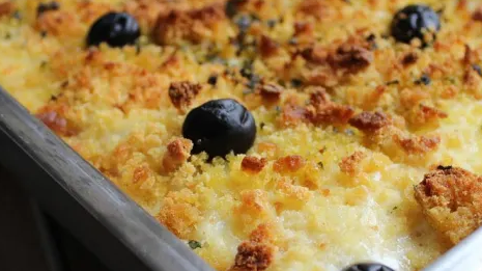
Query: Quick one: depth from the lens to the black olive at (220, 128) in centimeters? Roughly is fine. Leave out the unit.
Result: 34
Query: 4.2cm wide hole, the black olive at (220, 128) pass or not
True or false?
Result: true
